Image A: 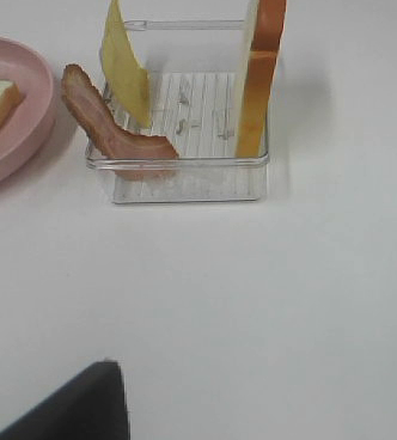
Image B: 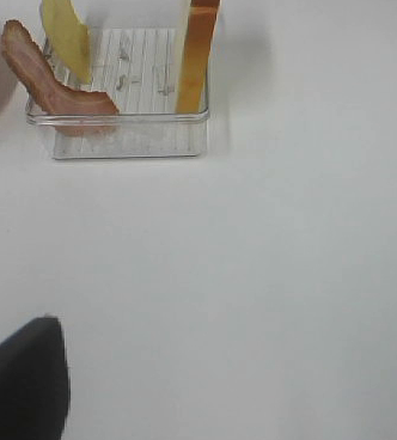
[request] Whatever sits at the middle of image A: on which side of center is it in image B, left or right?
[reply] left
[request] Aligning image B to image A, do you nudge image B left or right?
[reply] right
